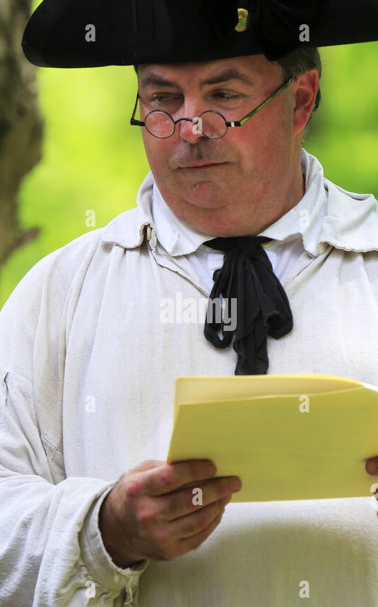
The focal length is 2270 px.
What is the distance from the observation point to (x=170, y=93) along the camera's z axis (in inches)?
195

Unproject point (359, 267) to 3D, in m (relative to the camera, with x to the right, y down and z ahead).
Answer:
(0.38, -0.08, 5.08)

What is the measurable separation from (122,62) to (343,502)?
1.13 m

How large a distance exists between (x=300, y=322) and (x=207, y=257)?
32 centimetres

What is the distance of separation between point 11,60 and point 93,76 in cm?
789

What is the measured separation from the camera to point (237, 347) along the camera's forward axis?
4.82 meters

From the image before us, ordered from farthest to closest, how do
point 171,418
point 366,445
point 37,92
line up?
1. point 37,92
2. point 171,418
3. point 366,445

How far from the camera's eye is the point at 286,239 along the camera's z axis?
5.12m

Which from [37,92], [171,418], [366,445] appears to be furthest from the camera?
[37,92]

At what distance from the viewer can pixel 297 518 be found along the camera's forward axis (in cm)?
464

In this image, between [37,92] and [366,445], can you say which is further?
[37,92]

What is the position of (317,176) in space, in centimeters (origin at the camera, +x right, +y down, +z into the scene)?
(30, -30, 540)

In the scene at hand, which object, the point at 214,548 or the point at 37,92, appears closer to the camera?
the point at 214,548

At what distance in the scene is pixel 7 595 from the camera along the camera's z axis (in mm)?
4433

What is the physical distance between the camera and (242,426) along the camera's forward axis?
375 centimetres

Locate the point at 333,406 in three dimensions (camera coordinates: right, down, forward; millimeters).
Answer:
(235, 168, 3692)

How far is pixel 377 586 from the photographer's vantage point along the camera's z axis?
4625 mm

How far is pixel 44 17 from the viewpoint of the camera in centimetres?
528

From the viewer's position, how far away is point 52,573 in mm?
4266

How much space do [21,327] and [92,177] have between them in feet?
36.2

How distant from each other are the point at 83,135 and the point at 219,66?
11.2 m

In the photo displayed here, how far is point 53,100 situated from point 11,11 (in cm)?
770

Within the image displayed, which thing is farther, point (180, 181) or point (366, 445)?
point (180, 181)
